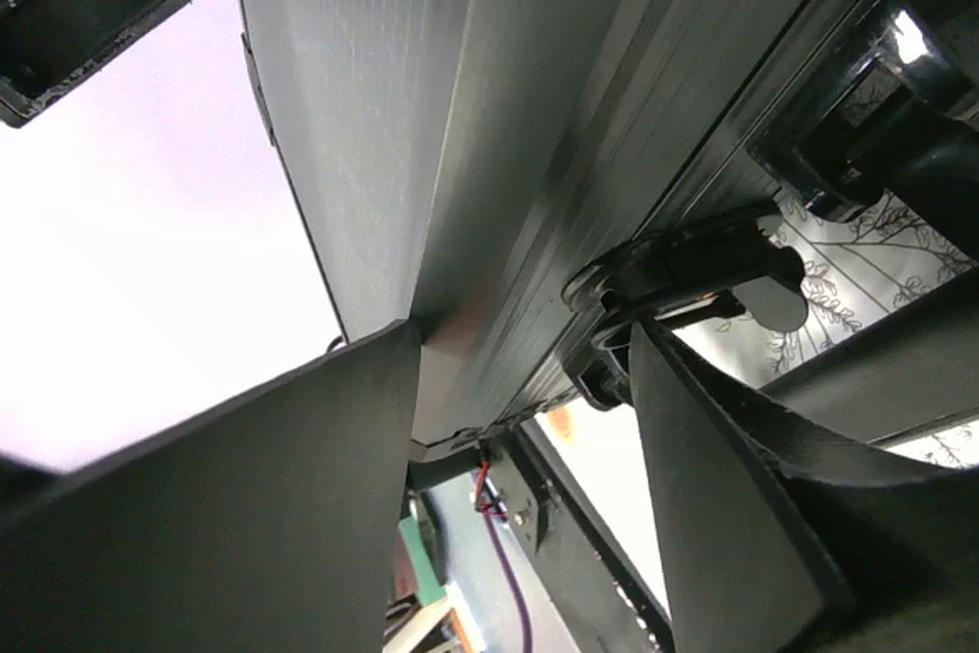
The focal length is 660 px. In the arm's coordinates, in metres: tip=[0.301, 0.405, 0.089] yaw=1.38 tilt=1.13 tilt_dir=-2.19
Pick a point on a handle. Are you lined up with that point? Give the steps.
Handle: at (911, 86)
Spot straight below the gripper: (525, 330)
Error right in the picture ≈ 0.058 m
Error up in the picture ≈ 0.065 m
Picture right, in the arm's axes = (cos(yaw), sin(yaw)) = (cos(1.38), sin(1.38)) = (0.190, 0.982)
Picture up, in the arm's axes = (-sin(yaw), cos(yaw)) = (-0.982, 0.190)
Move = error right × picture right + error up × picture up = 0.058 × (0.190, 0.982) + 0.065 × (-0.982, 0.190) = (-0.053, 0.069) m
New position = tip + move = (0.301, 0.405) + (-0.053, 0.069) = (0.248, 0.474) m
Length of the move = √((-0.053)² + 0.069²) = 0.087 m
Lined up (within 0.02 m)? 0.087 ≥ 0.02, so no
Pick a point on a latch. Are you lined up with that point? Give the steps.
Latch: at (702, 268)
Spot straight below the gripper: (525, 330)
Error right in the picture ≈ 0.022 m
Error up in the picture ≈ 0.018 m
Picture right, in the arm's axes = (cos(yaw), sin(yaw)) = (cos(1.38), sin(1.38)) = (0.190, 0.982)
Picture up, in the arm's axes = (-sin(yaw), cos(yaw)) = (-0.982, 0.190)
Move = error right × picture right + error up × picture up = 0.022 × (0.190, 0.982) + 0.018 × (-0.982, 0.190) = (-0.013, 0.025) m
New position = tip + move = (0.301, 0.405) + (-0.013, 0.025) = (0.288, 0.430) m
Length of the move = √((-0.013)² + 0.025²) = 0.028 m
Lined up (within 0.02 m)? 0.028 ≥ 0.02, so no
